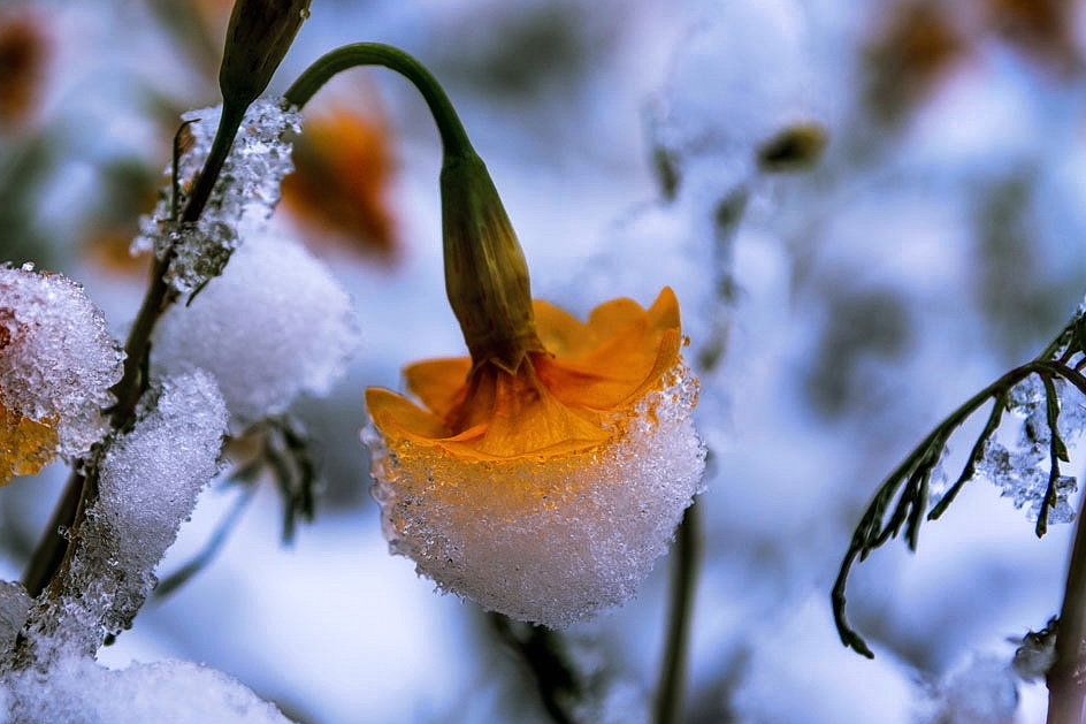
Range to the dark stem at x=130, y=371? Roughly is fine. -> 0.13 m
